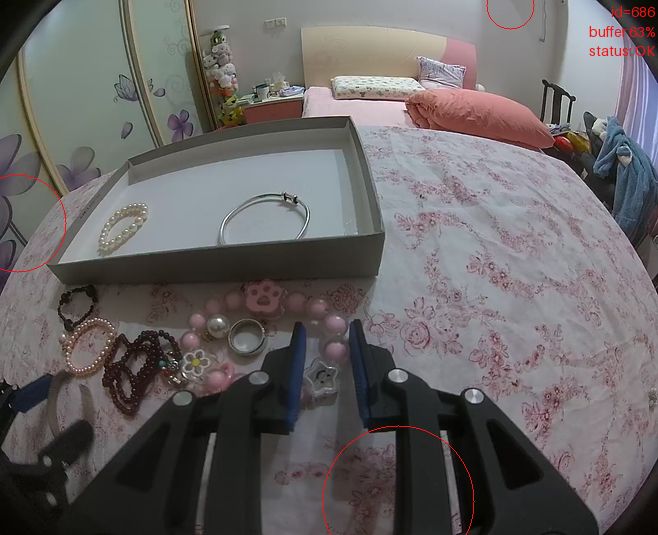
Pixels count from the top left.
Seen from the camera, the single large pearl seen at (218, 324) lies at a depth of 12.9 centimetres.
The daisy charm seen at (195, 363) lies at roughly 11.9 centimetres from the camera.
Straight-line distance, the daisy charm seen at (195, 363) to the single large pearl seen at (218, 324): 2.6 centimetres.
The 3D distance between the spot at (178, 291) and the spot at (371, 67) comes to 214.7 centimetres.
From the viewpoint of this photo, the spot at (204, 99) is 161.9 centimetres away.
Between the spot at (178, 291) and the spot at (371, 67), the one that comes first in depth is the spot at (178, 291).
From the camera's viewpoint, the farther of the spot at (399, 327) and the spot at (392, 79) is the spot at (392, 79).
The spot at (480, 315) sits 12.8 centimetres from the camera.
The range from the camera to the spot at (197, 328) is 13.1 centimetres.
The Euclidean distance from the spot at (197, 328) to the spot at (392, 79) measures 205.4 centimetres.
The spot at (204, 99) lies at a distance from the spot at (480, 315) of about 238.8 centimetres.
